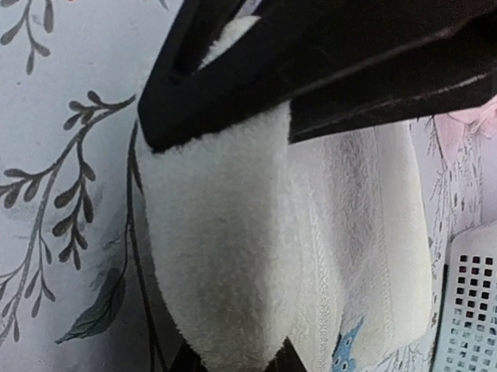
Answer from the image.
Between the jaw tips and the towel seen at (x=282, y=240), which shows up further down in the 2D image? the jaw tips
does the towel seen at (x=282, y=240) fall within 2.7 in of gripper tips yep
